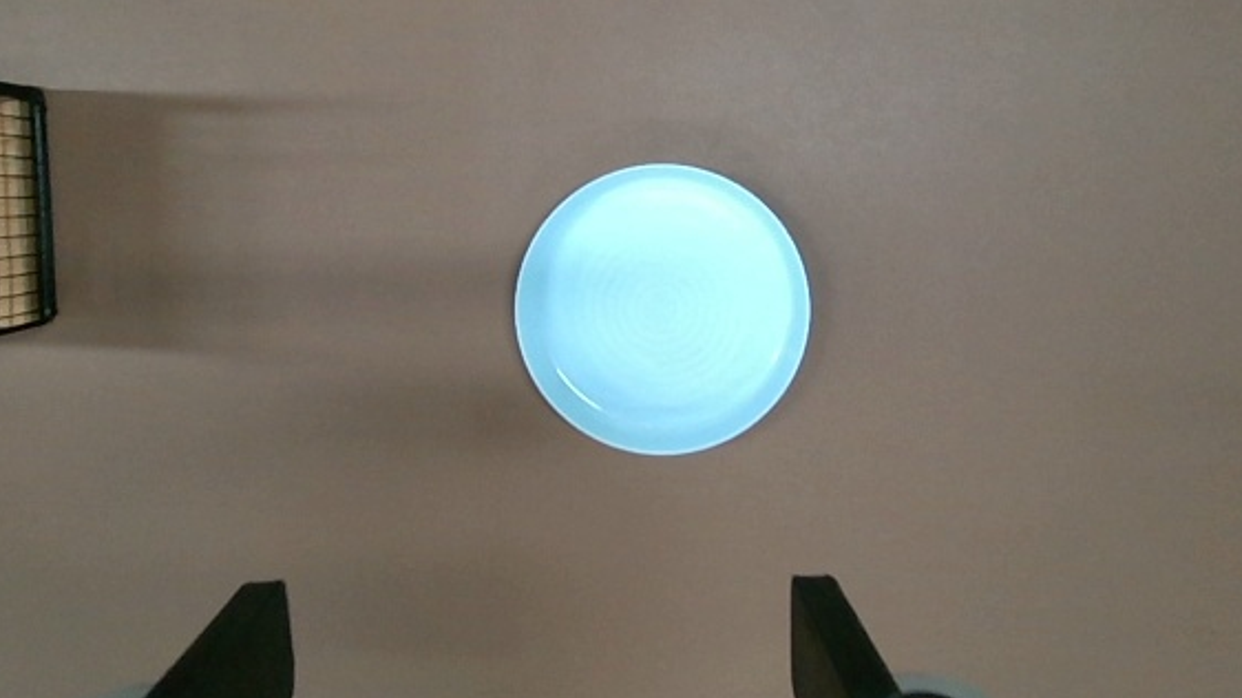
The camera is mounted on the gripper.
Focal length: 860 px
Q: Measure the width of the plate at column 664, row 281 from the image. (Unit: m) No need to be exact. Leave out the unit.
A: 0.18
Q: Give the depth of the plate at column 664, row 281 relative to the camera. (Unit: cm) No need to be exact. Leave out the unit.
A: 55
